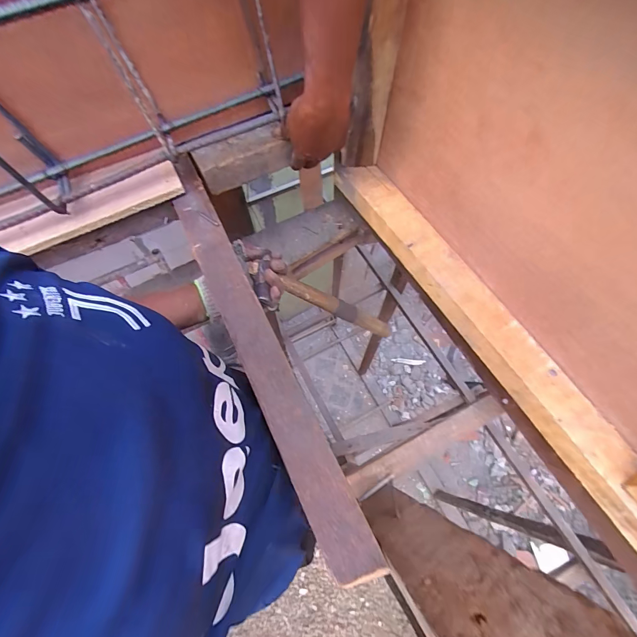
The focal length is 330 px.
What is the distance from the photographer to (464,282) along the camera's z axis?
1.559 feet

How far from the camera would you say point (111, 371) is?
0.636ft

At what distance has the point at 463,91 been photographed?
1.226 feet

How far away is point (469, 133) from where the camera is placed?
15.22 inches

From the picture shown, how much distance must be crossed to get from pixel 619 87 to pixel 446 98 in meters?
0.189

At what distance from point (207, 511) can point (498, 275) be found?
0.440 meters

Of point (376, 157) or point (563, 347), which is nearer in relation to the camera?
point (563, 347)

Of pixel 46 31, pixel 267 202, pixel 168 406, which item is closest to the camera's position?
pixel 168 406

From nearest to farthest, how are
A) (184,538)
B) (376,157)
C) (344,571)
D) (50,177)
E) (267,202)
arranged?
1. (184,538)
2. (344,571)
3. (50,177)
4. (376,157)
5. (267,202)

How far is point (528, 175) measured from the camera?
344 millimetres

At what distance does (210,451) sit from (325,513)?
135 mm

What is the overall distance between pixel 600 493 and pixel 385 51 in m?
0.592

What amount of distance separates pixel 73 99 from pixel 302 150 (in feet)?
0.961

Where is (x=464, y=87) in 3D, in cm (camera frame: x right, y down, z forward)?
(16.4, -25.8, 37.1)

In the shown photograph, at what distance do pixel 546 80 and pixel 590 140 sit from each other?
0.068 meters

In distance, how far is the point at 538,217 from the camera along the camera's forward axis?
0.359 m

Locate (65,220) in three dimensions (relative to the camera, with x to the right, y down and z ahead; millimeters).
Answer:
(-331, -128, 433)

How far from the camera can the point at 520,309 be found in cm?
44.3

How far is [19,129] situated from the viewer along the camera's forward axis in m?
0.399

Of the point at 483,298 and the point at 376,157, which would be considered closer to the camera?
the point at 483,298

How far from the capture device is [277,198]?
2108 millimetres

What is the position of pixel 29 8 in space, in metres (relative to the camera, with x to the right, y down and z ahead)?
(-0.241, -0.259, 0.276)
